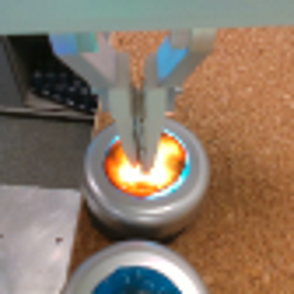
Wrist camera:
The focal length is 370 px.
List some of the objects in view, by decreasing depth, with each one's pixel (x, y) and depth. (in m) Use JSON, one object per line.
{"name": "silver metal plate", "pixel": [36, 225], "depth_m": 0.642}
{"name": "silver round container", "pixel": [176, 204], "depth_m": 0.179}
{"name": "silver round container", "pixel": [89, 278], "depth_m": 0.153}

